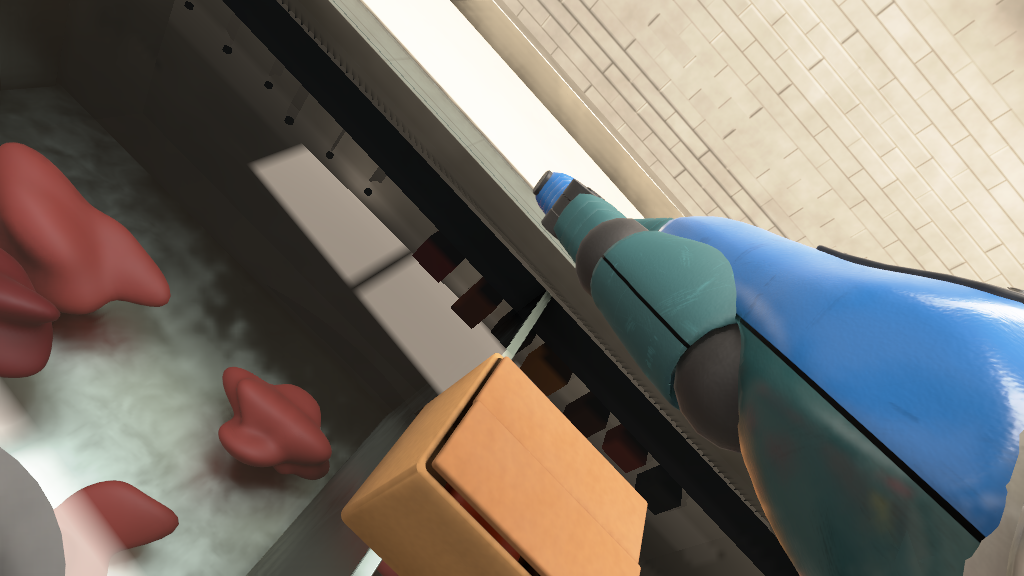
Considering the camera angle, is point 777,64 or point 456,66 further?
point 777,64

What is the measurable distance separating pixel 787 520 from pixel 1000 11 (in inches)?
107.62

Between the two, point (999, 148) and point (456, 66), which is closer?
point (456, 66)

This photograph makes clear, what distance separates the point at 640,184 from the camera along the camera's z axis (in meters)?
0.873

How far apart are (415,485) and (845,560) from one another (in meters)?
0.201

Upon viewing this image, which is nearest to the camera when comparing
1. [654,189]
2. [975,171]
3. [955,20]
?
[654,189]

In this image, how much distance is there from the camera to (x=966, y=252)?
2200 millimetres

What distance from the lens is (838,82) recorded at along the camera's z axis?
6.897 feet

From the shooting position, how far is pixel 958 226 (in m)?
2.170

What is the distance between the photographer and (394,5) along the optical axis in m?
0.652

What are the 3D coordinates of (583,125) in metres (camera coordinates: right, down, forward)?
(0.125, -0.285, 0.864)

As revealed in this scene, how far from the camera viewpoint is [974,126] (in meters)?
2.007

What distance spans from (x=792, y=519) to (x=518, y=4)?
9.014 feet

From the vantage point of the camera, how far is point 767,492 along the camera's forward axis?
67 mm

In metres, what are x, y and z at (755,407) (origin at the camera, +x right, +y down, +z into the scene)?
(0.034, 0.017, 0.069)

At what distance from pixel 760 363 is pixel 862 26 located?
2.602 meters

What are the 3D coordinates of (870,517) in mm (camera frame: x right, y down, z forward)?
(38, 24, 52)

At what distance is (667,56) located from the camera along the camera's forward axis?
2286 millimetres

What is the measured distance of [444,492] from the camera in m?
0.225

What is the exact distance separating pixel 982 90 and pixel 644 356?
2.730 m

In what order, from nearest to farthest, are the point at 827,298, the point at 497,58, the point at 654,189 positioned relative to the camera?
1. the point at 827,298
2. the point at 497,58
3. the point at 654,189

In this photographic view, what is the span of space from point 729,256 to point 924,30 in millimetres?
2624

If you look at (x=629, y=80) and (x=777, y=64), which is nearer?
(x=777, y=64)
